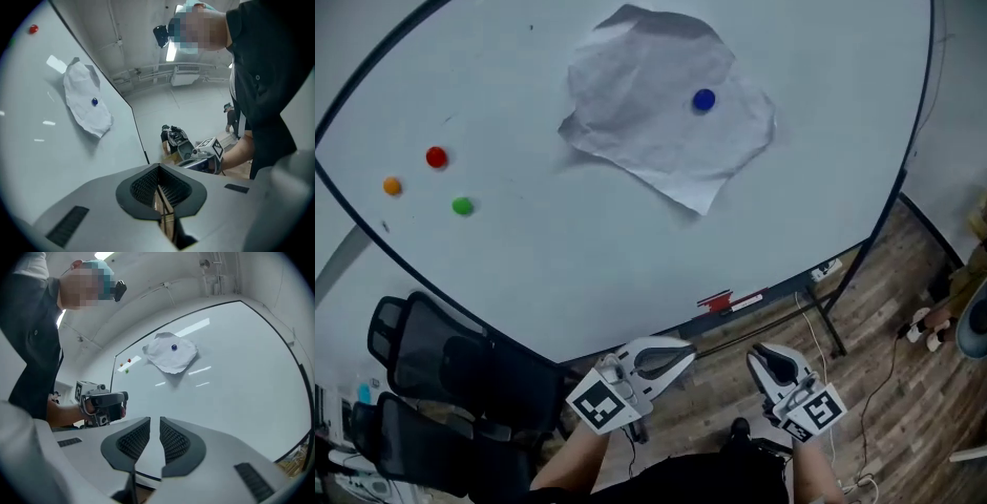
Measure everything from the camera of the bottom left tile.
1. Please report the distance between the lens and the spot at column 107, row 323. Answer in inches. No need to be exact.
~56 in
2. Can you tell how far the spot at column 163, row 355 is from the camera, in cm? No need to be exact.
~43 cm
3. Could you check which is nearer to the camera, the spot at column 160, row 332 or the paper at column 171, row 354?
the paper at column 171, row 354
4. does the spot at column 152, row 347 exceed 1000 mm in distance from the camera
no
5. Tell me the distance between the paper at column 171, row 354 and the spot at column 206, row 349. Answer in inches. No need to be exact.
~7 in
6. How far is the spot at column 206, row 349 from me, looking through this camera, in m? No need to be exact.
~0.32 m
